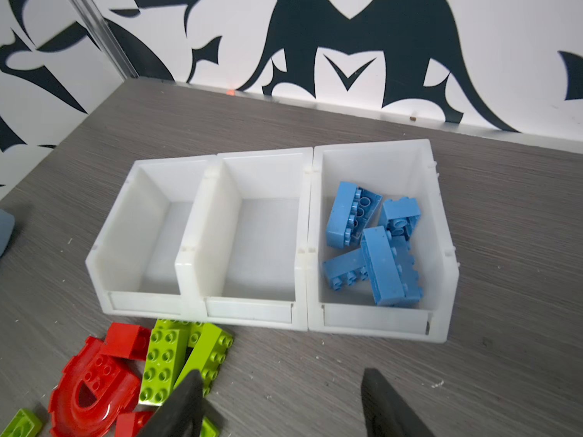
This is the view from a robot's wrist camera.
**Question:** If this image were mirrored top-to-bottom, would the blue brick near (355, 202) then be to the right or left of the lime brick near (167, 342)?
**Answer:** Right

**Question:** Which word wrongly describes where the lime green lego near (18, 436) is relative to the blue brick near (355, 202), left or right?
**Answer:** Right

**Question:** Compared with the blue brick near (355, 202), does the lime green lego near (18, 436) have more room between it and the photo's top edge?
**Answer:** Yes

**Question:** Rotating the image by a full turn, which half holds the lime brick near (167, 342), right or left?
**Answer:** Left

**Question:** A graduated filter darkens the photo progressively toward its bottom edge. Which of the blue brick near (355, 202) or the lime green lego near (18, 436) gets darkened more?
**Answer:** The lime green lego

